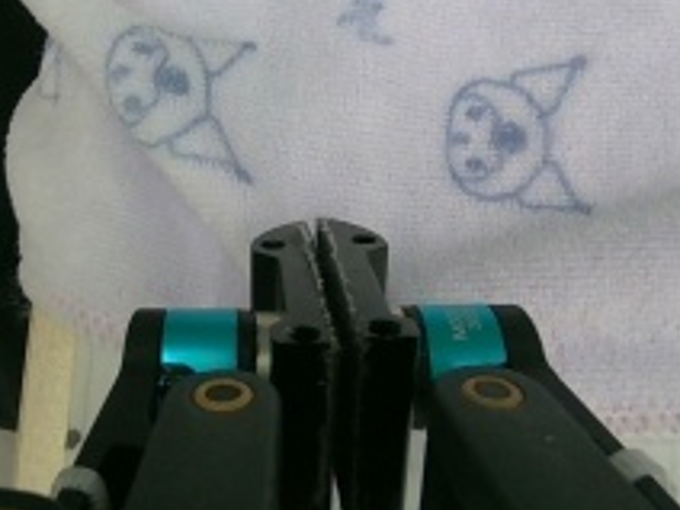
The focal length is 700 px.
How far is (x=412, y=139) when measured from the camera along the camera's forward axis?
120 mm

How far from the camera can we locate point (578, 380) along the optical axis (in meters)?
0.103

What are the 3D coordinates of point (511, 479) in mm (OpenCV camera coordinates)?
(14, 18, 59)

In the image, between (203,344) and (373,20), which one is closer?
(203,344)

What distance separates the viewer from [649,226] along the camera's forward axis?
0.391 feet

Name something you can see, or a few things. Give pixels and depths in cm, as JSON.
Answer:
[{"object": "towel", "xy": [524, 33], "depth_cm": 12.6}]

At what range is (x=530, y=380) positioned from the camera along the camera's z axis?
0.071 meters

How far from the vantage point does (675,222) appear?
0.119 metres

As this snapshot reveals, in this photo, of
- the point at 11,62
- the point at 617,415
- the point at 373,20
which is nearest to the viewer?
the point at 617,415

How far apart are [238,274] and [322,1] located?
5.4 centimetres

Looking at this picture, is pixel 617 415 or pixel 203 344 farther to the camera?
pixel 617 415

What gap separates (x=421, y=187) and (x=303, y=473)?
58 millimetres

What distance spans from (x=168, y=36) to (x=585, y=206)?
75 mm

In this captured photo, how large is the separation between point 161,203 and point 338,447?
4.3 centimetres

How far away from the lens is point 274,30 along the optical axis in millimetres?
123

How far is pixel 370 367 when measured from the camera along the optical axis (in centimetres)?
7.6

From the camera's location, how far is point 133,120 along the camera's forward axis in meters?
0.106

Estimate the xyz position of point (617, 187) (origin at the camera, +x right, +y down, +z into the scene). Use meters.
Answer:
(0.045, -0.011, 0.121)
